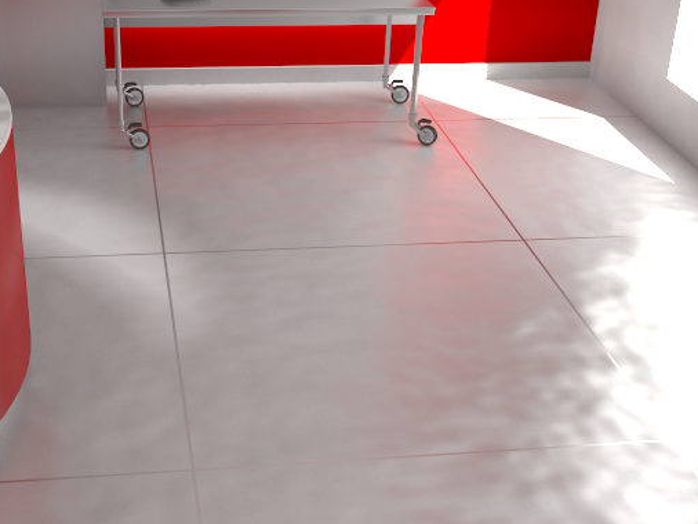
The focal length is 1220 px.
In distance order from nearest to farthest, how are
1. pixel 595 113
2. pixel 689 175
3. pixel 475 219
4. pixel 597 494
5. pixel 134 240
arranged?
pixel 597 494
pixel 134 240
pixel 475 219
pixel 689 175
pixel 595 113

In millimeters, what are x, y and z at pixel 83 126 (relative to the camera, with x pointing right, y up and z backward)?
(-1343, 685, -6182)

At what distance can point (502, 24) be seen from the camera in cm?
709

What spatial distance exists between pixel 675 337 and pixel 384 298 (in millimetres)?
1066

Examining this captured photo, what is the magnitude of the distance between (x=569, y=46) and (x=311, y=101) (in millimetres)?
1613

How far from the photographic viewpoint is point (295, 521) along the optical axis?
337 cm

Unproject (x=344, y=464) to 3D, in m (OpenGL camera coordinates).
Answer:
(-0.01, -0.61, -3.64)

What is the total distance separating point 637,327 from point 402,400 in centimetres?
106

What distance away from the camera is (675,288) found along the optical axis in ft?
15.8

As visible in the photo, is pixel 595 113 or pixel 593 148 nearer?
pixel 593 148

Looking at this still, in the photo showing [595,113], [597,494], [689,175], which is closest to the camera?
[597,494]

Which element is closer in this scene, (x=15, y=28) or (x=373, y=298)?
(x=373, y=298)

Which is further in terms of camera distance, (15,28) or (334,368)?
(15,28)

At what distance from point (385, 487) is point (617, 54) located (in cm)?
406

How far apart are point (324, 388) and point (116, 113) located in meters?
2.86

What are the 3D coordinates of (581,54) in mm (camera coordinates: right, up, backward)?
(1346, 1200, -7263)

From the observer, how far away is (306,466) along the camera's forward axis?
3.61 m

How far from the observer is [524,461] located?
146 inches

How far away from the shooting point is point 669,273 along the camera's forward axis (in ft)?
16.2

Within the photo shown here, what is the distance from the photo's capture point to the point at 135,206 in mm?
5305

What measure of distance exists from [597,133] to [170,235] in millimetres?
2515

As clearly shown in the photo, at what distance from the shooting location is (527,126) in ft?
21.3

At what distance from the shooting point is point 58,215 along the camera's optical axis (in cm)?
517
